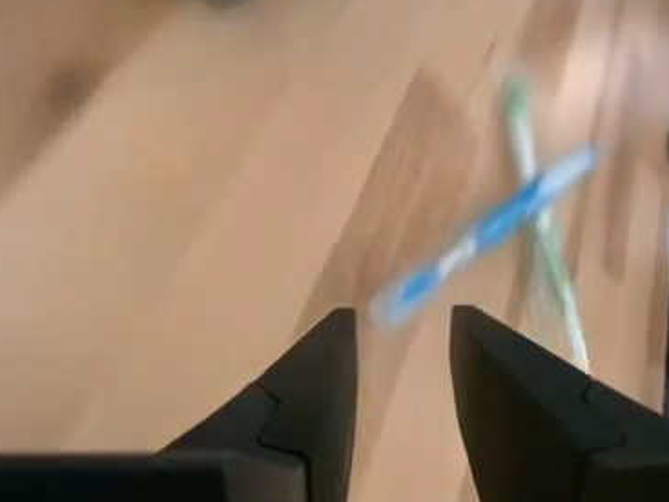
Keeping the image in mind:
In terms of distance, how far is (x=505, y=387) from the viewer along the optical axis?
77mm

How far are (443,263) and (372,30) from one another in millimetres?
102

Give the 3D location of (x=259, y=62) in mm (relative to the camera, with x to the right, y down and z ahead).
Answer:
(-26, -65, 204)

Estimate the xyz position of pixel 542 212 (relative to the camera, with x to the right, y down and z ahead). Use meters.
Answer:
(0.102, -0.019, 0.286)

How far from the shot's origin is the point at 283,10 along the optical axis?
0.215 metres

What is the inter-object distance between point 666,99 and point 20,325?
0.459m

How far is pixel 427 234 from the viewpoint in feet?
0.781

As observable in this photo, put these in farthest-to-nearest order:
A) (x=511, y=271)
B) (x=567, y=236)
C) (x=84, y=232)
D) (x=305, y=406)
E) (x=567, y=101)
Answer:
1. (x=567, y=101)
2. (x=567, y=236)
3. (x=511, y=271)
4. (x=84, y=232)
5. (x=305, y=406)

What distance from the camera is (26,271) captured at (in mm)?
146

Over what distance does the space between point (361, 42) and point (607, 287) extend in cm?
19.1

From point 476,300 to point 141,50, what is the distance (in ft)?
0.524

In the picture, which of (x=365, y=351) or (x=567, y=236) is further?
(x=567, y=236)

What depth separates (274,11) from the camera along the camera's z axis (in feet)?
0.697

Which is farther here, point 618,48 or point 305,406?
point 618,48

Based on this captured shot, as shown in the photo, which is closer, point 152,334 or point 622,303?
point 152,334

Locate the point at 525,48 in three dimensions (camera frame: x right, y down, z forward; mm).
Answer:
(106, -113, 319)

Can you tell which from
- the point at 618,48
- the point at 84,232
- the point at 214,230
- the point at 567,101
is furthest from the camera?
the point at 618,48

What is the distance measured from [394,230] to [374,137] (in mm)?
38

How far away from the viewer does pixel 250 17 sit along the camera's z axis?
0.673 ft

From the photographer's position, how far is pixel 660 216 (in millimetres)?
380

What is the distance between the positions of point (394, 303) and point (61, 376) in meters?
0.103

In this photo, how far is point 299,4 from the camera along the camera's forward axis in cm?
22.1

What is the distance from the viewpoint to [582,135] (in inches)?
13.30
